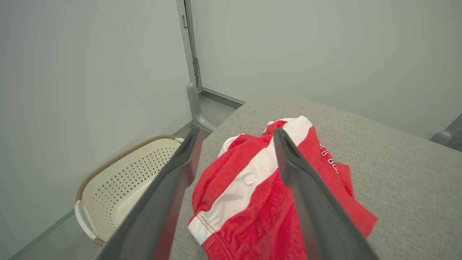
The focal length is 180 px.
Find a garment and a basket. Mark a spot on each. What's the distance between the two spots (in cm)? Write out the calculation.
Garment: pixel (243, 225), depth: about 16.5 cm
Basket: pixel (113, 188), depth: about 53.6 cm
Gap across the image: about 39.1 cm
Depth gap = 53.6 - 16.5 = 37.1 cm
Straight-line distance = sqrt(gap across the image^2 + depth gap^2) = sqrt(39.1^2 + 37.1^2) = 53.9 cm
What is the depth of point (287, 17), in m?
0.57
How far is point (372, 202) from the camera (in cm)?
20.9
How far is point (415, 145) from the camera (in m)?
0.28
